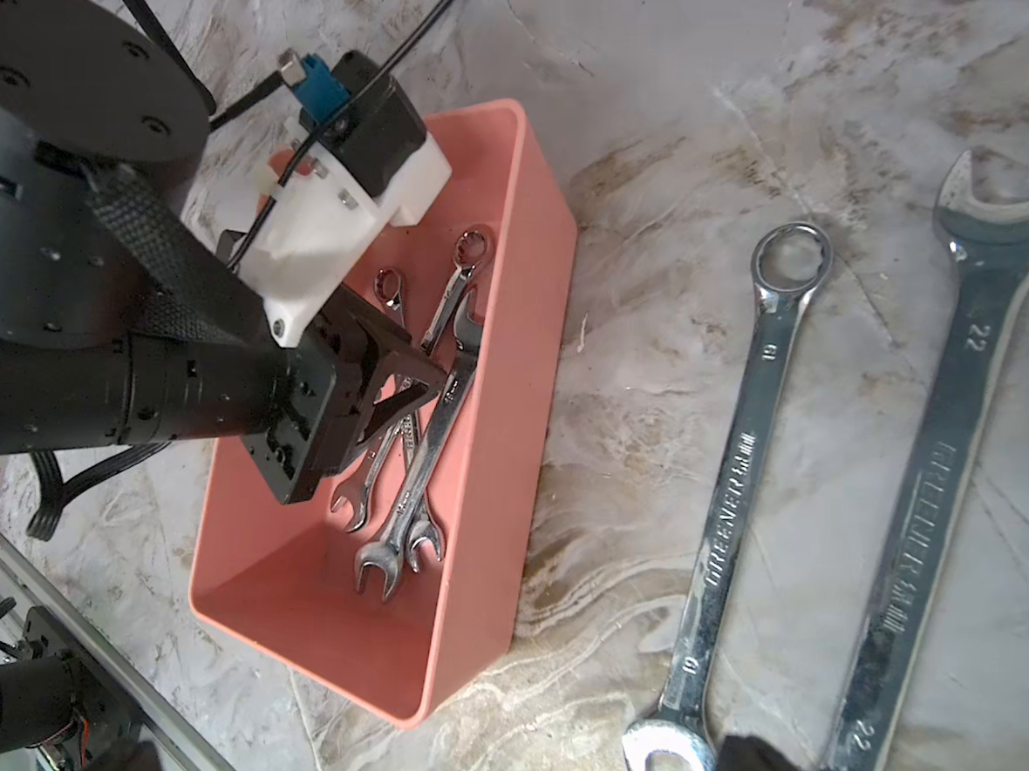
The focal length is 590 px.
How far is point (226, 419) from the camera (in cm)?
21.8
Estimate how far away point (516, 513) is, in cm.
27.4
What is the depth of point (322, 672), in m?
0.255
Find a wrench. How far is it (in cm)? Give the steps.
Location: (665, 732)
Edges: (670, 753), (789, 223)
Size in pixels = √((789 − 670)² + (753 − 223)²) = 543 px
Physical size ≈ 21.1 cm
Depth = focal length × physical size ÷ size in pixels = 590 × 21.1 ÷ 543 = 22.9 cm
